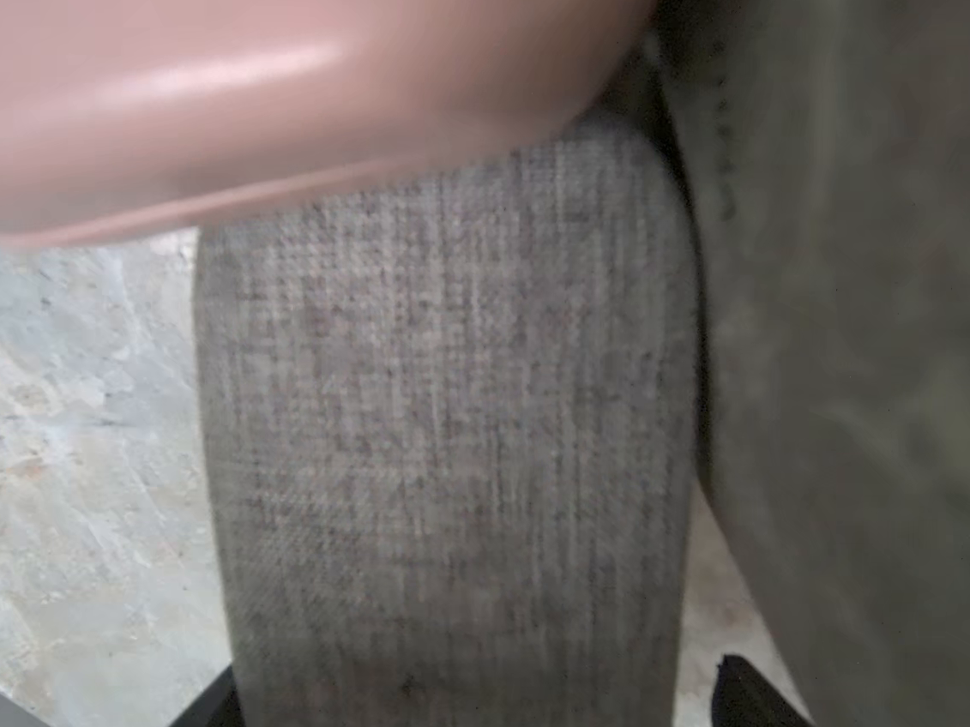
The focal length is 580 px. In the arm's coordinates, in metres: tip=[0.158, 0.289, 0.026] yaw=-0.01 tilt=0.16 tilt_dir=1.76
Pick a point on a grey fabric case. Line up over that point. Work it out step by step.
Grey fabric case: at (449, 477)
Spot straight below the gripper: (484, 683)
Offset right in the image ≈ -0.003 m
Offset up in the image ≈ 0.045 m
Image right, in the arm's axes = (cos(yaw), sin(yaw)) = (cos(-0.01), sin(-0.01)) = (1.000, -0.010)
Image up, in the arm's axes = (-sin(yaw), cos(yaw)) = (0.010, 1.000)
Move = offset right × image right + offset up × image up = -0.003 × (1.000, -0.010) + 0.045 × (0.010, 1.000) = (-0.003, 0.045) m
Target = tip + move = (0.158, 0.289) + (-0.003, 0.045) = (0.155, 0.334) m
Distance to move = √((-0.003)² + 0.045²) = 0.045 m
Lined up already (within 0.02 m)? 0.045 ≥ 0.02, so no
